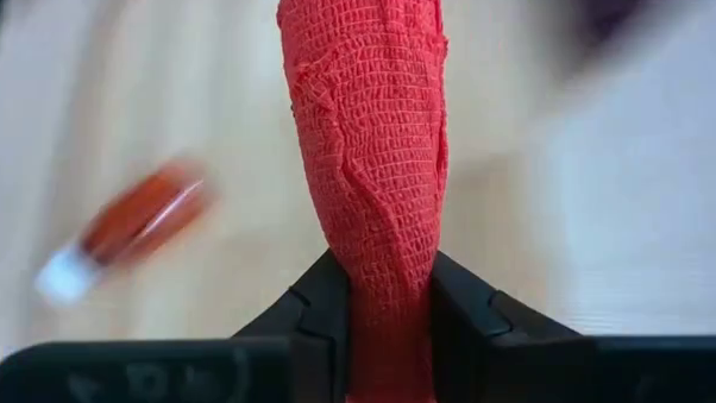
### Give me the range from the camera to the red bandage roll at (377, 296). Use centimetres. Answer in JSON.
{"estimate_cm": 7.9}

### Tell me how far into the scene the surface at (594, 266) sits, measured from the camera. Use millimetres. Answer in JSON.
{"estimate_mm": 289}

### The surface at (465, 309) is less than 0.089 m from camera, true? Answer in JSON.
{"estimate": true}

